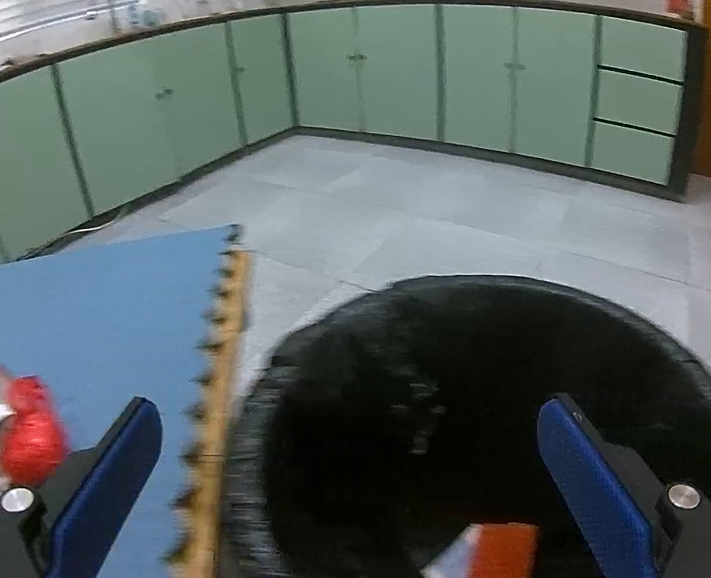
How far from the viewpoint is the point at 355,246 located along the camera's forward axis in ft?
5.008

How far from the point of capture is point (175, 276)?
0.451m

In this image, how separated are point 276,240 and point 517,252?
2.626ft

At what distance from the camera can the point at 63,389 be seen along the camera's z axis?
324 millimetres

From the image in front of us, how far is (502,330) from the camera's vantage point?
1.240 ft

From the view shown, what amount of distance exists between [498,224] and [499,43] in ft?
2.810

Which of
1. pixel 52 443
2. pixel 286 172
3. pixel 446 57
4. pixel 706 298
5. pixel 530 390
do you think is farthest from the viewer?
pixel 286 172

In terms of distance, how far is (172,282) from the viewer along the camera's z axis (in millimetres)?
443

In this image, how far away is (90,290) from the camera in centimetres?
44.5

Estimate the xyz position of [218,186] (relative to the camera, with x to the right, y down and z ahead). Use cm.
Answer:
(-63.6, -46.9, 207.0)

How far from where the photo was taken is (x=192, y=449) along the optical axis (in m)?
0.278

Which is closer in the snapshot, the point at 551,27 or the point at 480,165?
the point at 551,27

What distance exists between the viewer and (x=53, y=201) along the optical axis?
5.150ft

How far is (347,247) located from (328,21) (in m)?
1.413

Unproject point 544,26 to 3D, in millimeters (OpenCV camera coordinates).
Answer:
(792, -1076, 1608)

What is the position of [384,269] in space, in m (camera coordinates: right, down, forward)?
(0.086, -0.056, 1.396)

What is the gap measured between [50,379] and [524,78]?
6.622ft

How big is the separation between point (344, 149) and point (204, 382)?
2.174 m

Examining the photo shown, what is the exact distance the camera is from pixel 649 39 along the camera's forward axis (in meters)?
1.378

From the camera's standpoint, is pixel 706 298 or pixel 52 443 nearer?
pixel 52 443

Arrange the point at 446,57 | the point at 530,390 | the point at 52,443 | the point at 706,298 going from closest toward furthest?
the point at 52,443, the point at 530,390, the point at 706,298, the point at 446,57

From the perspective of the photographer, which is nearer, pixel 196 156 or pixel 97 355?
pixel 97 355

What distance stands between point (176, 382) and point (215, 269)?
15.5cm
